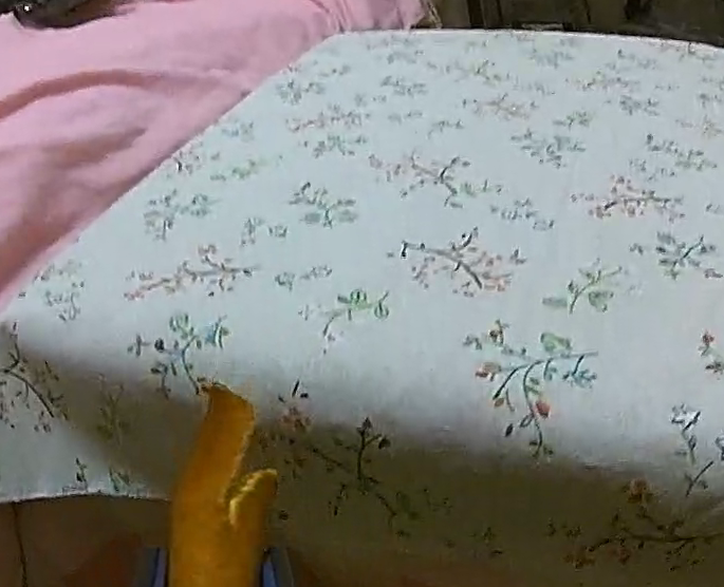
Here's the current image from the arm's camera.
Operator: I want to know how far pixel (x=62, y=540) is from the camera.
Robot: I'd estimate 11.9 inches.
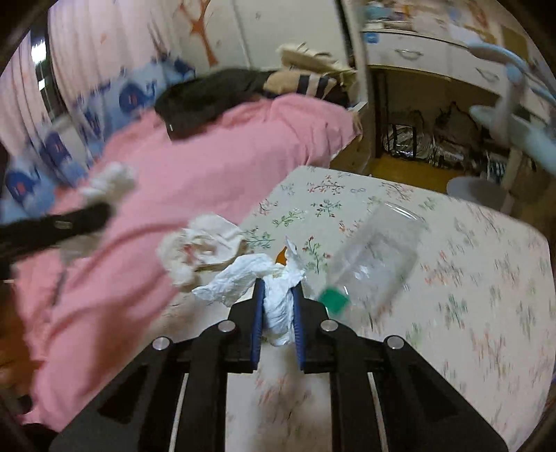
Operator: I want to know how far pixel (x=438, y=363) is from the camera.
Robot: I'd estimate 4.9 inches.
